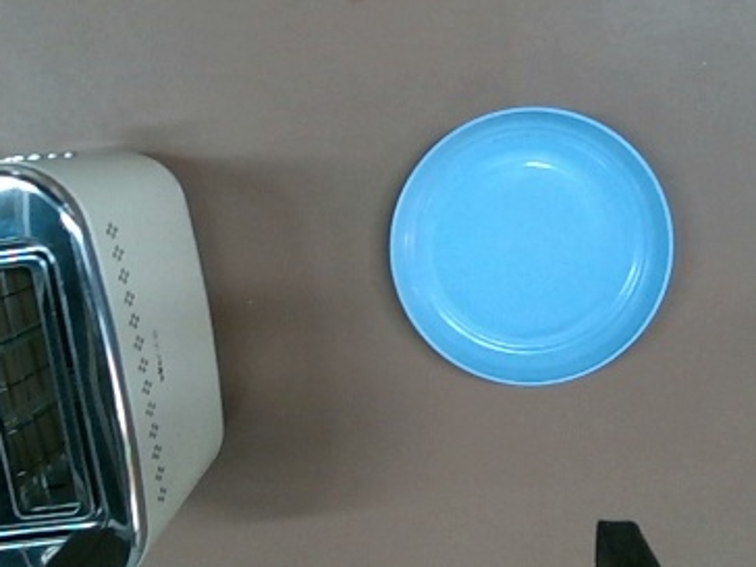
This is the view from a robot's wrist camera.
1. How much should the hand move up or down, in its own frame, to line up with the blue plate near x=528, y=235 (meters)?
Target offset 0.025 metres up.
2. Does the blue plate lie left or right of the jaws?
Hmm, right.
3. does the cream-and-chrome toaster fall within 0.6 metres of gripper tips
Yes
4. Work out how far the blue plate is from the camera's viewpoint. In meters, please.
It's 0.579 metres away.
